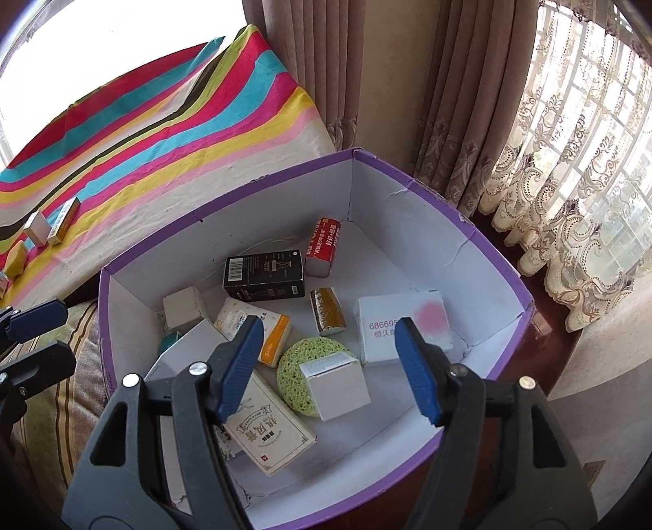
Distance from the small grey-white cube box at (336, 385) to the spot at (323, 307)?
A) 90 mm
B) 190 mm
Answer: A
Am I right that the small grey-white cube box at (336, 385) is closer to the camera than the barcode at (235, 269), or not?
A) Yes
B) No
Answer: A
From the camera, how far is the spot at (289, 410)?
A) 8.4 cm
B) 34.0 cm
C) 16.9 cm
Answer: C
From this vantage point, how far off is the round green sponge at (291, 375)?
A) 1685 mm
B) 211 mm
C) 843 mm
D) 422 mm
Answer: B
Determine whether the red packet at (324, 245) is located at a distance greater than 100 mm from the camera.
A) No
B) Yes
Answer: B
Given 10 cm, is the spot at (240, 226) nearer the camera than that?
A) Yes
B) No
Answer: B
